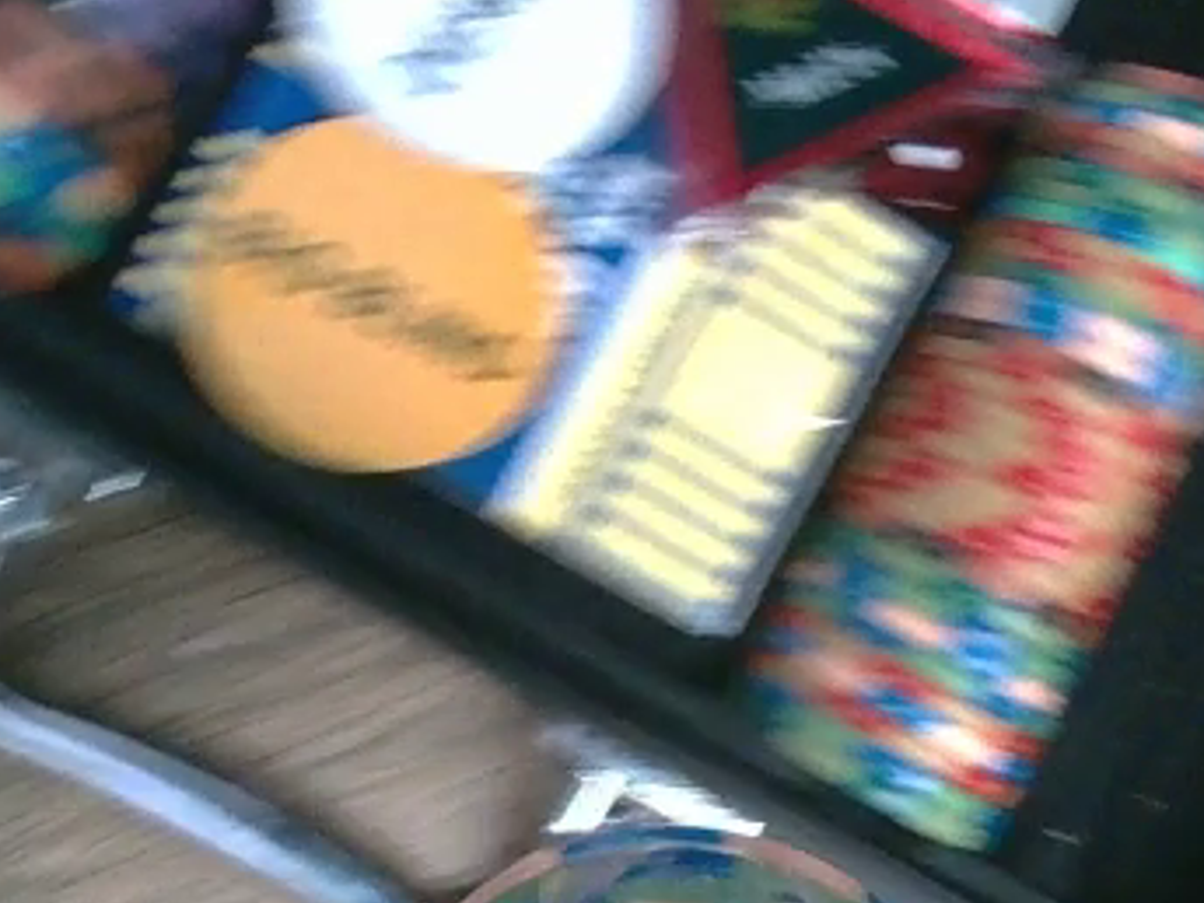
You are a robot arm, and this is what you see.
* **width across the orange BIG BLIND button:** 50 mm
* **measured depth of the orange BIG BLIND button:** 178 mm
